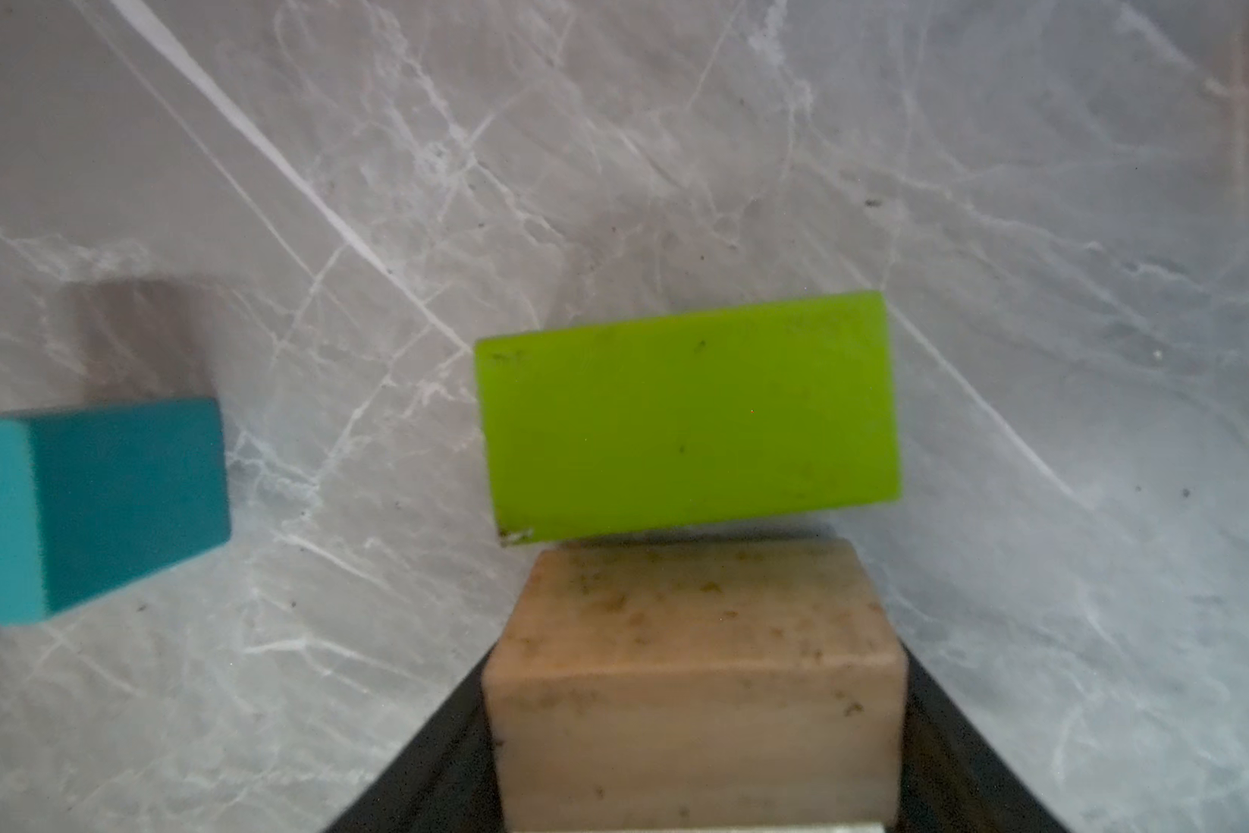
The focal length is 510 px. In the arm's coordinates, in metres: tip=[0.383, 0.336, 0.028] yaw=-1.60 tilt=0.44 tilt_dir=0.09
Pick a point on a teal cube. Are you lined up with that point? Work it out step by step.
Teal cube: at (105, 480)
Where the gripper would land: (692, 656)
Offset right in the picture ≈ -0.098 m
Offset up in the picture ≈ 0.033 m
Picture right, in the arm's axes = (cos(yaw), sin(yaw)) = (cos(-1.60), sin(-1.60)) = (-0.029, -1.000)
Picture up, in the arm's axes = (-sin(yaw), cos(yaw)) = (1.000, -0.029)
Move = offset right * picture right + offset up * picture up = -0.098 * (-0.029, -1.000) + 0.033 * (1.000, -0.029) = (0.036, 0.097) m
New position = tip + move = (0.383, 0.336) + (0.036, 0.097) = (0.419, 0.433) m
Distance to move = sqrt(0.036^2 + 0.097^2) = 0.103 m
Lined up (within 0.02 m)? 0.103 >= 0.02, so no
